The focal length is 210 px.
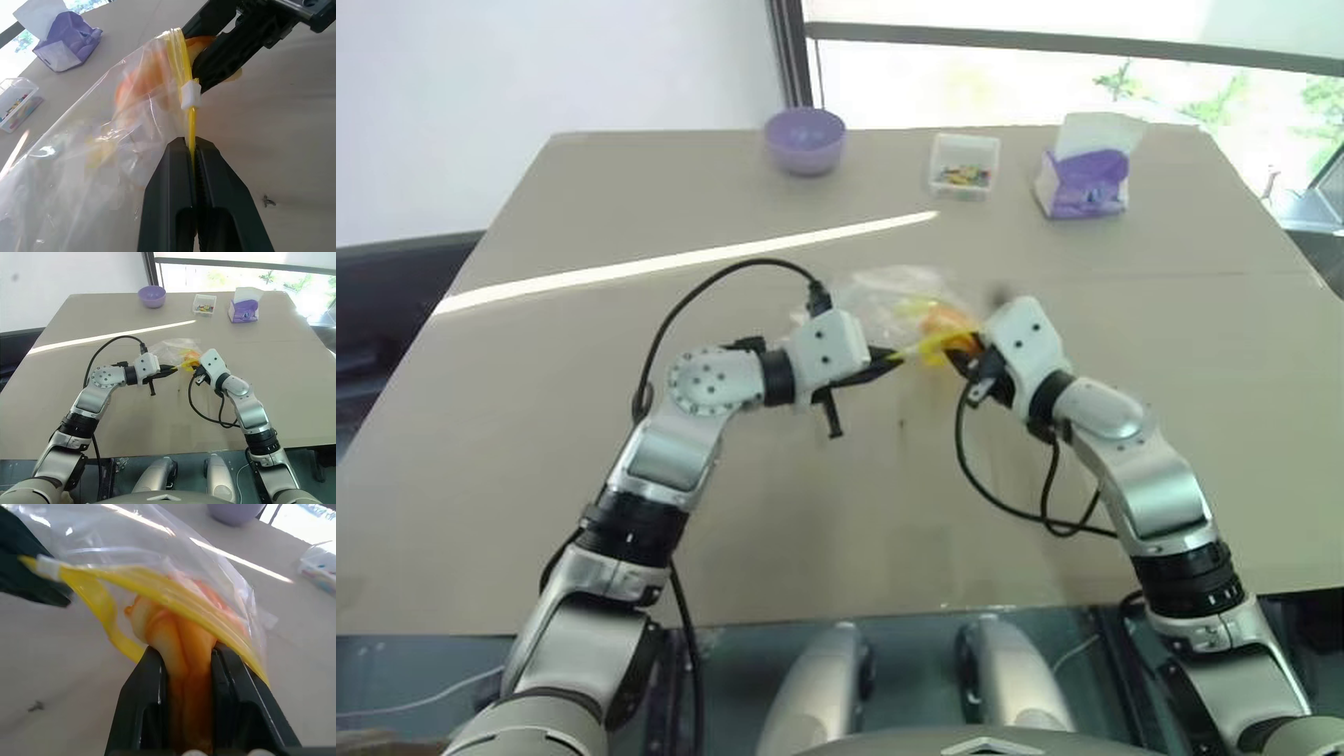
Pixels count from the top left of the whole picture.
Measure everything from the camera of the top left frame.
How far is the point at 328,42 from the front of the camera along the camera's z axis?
17.9 cm

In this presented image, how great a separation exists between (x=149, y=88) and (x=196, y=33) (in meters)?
0.049

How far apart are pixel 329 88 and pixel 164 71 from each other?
0.411 ft

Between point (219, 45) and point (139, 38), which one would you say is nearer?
point (219, 45)

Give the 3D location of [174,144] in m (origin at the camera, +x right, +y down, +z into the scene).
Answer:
(0.003, 0.007, 0.080)

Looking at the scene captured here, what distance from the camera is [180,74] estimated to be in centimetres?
11.6

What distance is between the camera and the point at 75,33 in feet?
1.316

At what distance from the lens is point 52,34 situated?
1.284ft

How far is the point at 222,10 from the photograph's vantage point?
13.9 centimetres

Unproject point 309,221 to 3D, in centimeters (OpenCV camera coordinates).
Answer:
(7.7, 5.0, 10.9)

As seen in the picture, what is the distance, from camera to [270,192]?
126 mm

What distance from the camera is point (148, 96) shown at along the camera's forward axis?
0.139m

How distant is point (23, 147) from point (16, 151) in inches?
0.43

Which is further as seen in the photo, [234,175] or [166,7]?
[166,7]

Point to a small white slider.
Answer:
(190, 94)

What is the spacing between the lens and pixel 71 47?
393mm

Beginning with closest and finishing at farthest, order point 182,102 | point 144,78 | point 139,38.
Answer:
point 182,102
point 144,78
point 139,38

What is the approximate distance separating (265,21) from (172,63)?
0.058m
